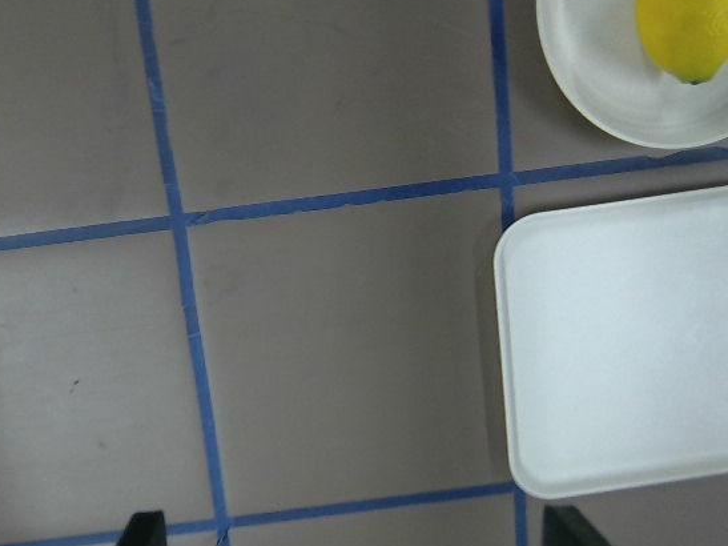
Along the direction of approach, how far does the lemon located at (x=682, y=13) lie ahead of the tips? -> 23.3 centimeters.
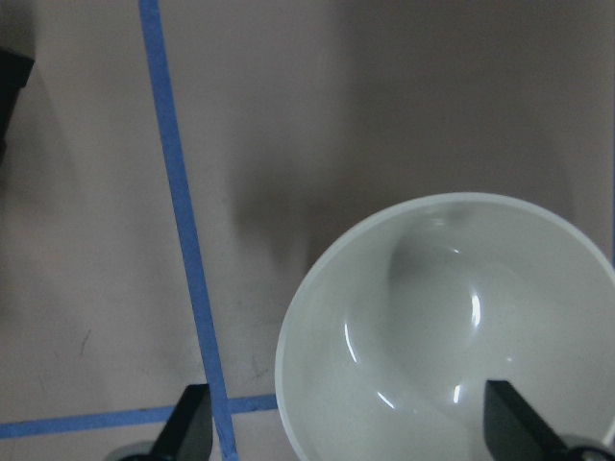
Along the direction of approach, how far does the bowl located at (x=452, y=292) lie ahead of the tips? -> 8.9 centimeters.
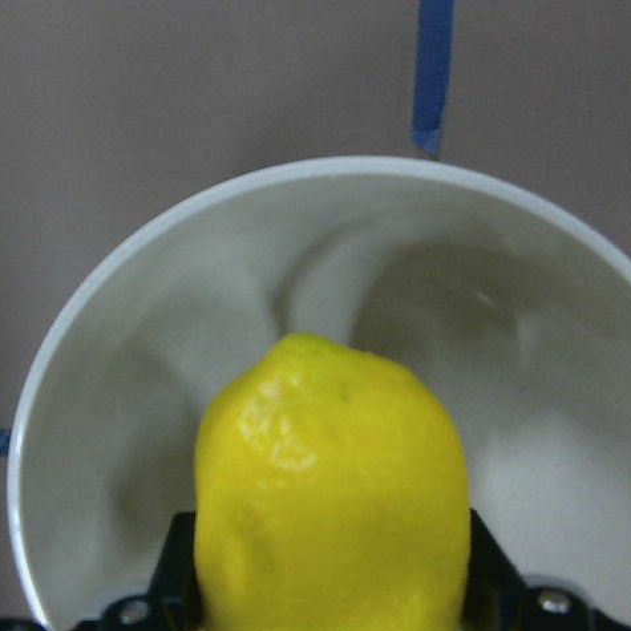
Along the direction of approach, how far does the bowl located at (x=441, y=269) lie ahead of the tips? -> 2.4 centimeters.
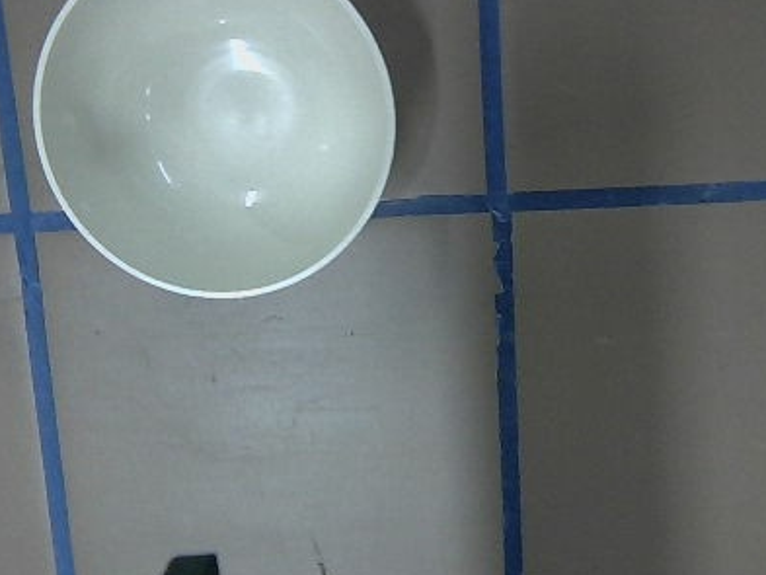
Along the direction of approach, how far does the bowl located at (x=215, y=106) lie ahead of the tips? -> 29.5 centimeters.
